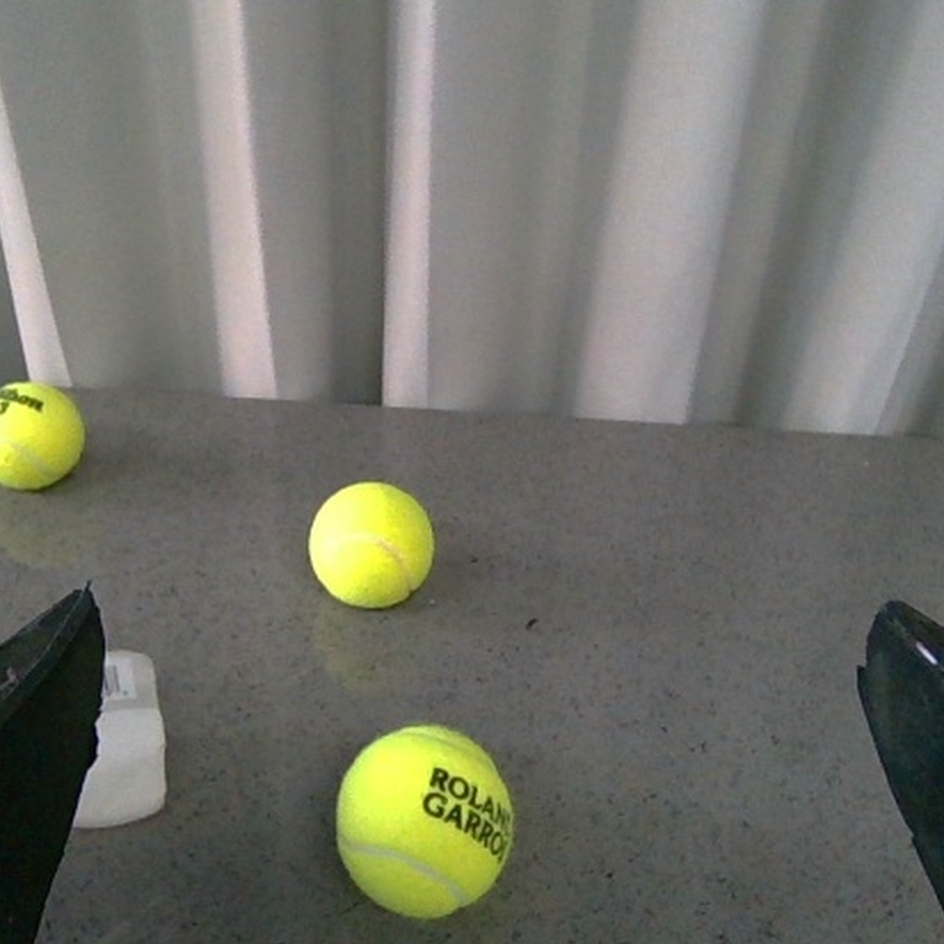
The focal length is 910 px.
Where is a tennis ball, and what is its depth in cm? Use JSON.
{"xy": [426, 817], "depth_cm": 32.9}
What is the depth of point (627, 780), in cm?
41.2
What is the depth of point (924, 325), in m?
0.652
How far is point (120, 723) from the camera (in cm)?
41.6
